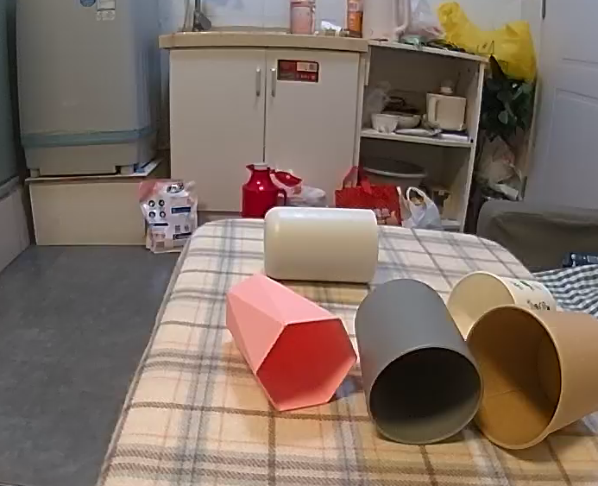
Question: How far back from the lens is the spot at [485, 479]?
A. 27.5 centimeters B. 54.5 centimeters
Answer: A.

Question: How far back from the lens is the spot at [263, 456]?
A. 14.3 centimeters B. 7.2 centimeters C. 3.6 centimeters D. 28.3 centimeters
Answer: D.

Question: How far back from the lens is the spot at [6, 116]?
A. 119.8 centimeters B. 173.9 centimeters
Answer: B.

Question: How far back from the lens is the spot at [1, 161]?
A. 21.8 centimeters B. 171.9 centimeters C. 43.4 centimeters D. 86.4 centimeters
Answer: B.

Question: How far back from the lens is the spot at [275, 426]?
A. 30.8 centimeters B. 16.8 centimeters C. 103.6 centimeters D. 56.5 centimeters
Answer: A.

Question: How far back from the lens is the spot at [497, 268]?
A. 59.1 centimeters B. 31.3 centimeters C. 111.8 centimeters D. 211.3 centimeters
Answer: A.

